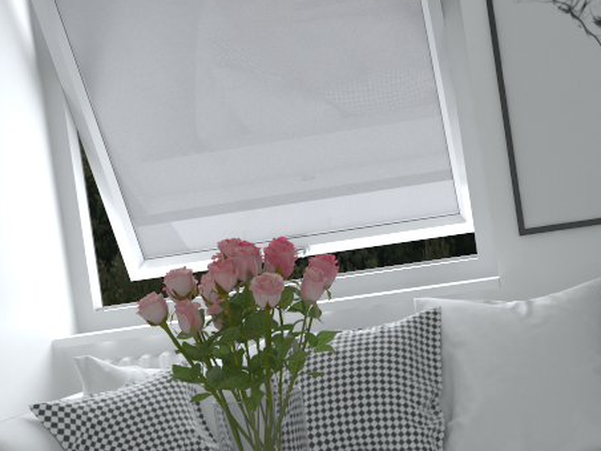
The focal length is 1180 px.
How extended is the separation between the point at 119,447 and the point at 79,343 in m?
0.83

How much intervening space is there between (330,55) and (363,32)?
14cm

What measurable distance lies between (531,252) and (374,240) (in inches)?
29.9

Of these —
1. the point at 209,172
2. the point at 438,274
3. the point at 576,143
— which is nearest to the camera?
the point at 576,143

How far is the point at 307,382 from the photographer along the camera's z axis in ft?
10.5

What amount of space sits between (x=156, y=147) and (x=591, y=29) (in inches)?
60.3

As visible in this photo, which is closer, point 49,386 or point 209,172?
point 49,386

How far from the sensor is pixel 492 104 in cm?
358

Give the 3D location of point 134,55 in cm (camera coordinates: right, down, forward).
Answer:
(-54, -56, 396)

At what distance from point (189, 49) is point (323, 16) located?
46cm

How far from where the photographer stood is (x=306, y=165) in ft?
13.4

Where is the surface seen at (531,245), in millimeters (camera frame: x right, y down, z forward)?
(703, 61, 3558)

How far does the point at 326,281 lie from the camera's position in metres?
2.17

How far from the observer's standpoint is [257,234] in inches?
168

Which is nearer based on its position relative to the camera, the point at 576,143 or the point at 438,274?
the point at 576,143

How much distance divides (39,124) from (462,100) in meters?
1.39

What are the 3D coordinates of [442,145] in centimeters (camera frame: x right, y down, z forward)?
(48, -27, 400)

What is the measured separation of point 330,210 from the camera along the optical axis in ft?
13.7

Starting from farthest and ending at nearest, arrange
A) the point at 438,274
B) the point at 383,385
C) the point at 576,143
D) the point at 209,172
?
the point at 209,172, the point at 438,274, the point at 576,143, the point at 383,385

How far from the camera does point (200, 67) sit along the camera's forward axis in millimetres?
3960

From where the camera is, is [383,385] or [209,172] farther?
[209,172]

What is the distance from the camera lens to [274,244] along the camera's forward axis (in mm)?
2239

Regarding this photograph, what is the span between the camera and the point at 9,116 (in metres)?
3.75
